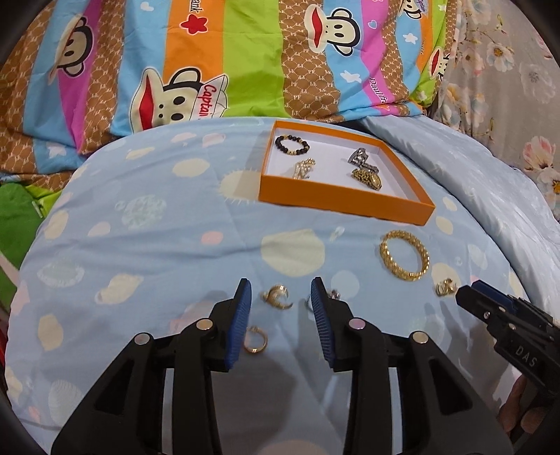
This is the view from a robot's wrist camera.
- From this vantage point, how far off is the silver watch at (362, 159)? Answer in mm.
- ~307 mm
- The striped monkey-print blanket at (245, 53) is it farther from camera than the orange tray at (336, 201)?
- Yep
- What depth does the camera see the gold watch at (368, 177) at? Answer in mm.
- ~271 mm
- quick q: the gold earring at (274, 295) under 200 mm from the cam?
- Yep
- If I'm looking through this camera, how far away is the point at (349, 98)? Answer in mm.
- ~480 mm
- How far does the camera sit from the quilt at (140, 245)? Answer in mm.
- ~159 mm
